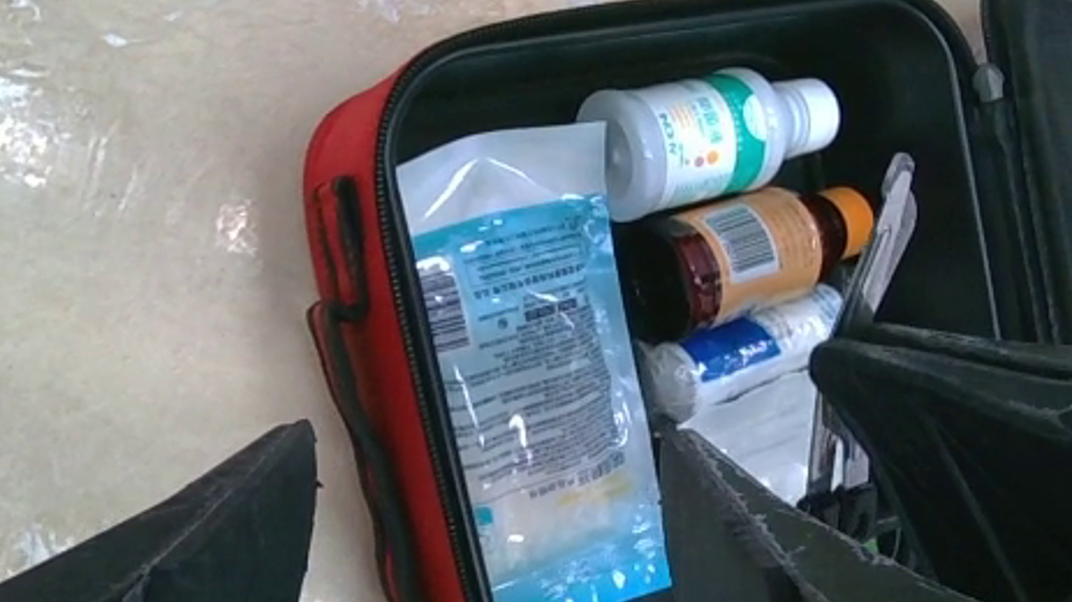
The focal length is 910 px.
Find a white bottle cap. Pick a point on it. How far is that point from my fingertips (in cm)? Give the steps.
Where the fingertips would meet: pixel (485, 439), depth ≈ 14.8 cm
White bottle cap: pixel (811, 103), depth ≈ 33.9 cm
Forward = object depth - fingertip depth = 33.9 - 14.8 = 19.1 cm
Right of the fingertips ≈ 11.2 cm
Down from the fingertips ≈ -9.5 cm
Distance = sqrt(forward^2 + right^2 + down^2) = sqrt(19.1^2 + 11.2^2 + (-9.5)^2) = 24.1 cm
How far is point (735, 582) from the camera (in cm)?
9.6
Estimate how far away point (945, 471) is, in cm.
19.8
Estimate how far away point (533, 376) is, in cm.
30.6
